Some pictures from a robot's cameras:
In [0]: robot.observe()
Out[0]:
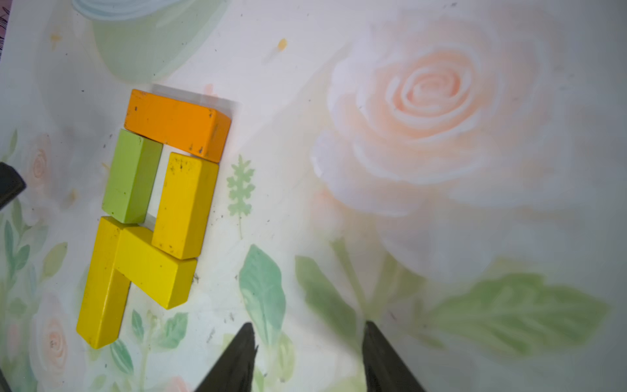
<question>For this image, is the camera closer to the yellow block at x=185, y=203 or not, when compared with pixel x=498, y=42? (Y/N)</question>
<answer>N.</answer>
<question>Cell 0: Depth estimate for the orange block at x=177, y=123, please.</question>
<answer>Approximately 14.2 cm.</answer>
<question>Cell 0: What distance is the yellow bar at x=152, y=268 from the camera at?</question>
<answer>Approximately 14.5 cm.</answer>
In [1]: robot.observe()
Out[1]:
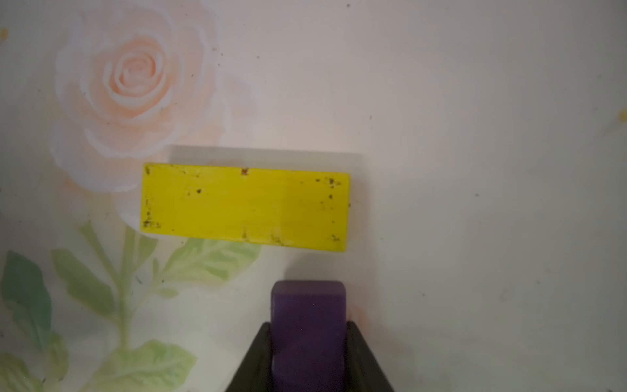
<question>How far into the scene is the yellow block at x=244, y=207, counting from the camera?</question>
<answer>Approximately 8.9 cm.</answer>
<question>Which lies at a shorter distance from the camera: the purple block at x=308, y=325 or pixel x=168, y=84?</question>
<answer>The purple block at x=308, y=325.</answer>
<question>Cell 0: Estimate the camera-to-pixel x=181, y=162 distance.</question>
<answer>Approximately 13.8 cm.</answer>
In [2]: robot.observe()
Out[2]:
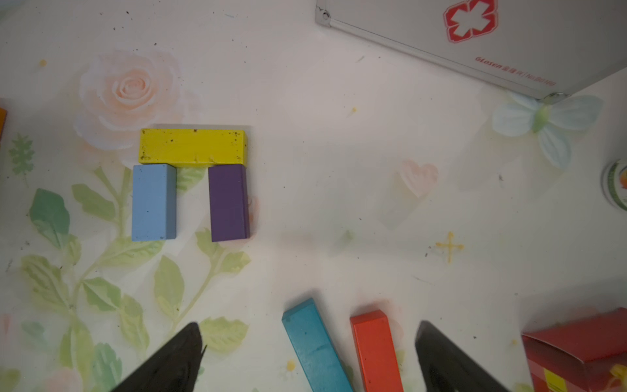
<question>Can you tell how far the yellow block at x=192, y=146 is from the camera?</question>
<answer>Approximately 18.8 cm.</answer>
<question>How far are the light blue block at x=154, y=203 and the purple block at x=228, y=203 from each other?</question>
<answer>Approximately 6.1 cm.</answer>
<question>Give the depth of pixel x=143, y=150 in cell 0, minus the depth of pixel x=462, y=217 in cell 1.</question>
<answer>6.4 cm.</answer>
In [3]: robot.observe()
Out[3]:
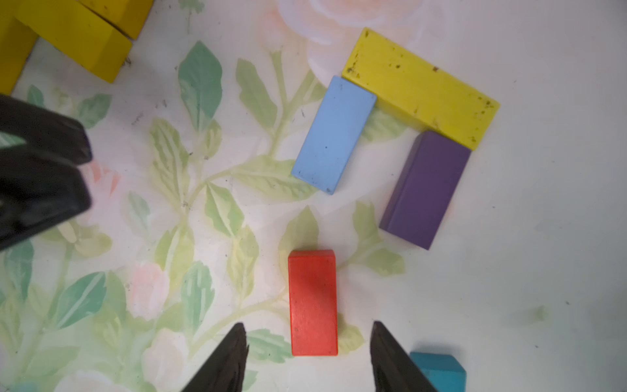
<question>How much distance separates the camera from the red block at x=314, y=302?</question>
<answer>Approximately 13.3 cm.</answer>
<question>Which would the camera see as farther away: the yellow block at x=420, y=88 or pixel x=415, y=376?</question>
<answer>The yellow block at x=420, y=88.</answer>
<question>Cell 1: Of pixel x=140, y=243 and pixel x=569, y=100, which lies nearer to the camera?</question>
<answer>Pixel x=569, y=100.</answer>
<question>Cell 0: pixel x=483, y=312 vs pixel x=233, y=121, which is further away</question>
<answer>Pixel x=233, y=121.</answer>
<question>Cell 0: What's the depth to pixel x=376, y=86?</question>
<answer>Approximately 10.9 cm.</answer>
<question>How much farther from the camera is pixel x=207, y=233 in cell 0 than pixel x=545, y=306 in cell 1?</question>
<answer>5.9 cm.</answer>
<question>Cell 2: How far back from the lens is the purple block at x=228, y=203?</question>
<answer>Approximately 18.5 cm.</answer>
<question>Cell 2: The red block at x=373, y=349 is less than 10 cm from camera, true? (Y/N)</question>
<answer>N.</answer>
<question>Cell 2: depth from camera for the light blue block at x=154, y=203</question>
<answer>Approximately 18.3 cm.</answer>
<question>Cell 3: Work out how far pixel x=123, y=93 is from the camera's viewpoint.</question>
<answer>Approximately 14.8 cm.</answer>
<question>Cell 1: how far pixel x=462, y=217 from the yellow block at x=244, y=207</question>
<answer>Approximately 9.1 cm.</answer>
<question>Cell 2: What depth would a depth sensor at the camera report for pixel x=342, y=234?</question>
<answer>Approximately 20.0 cm.</answer>
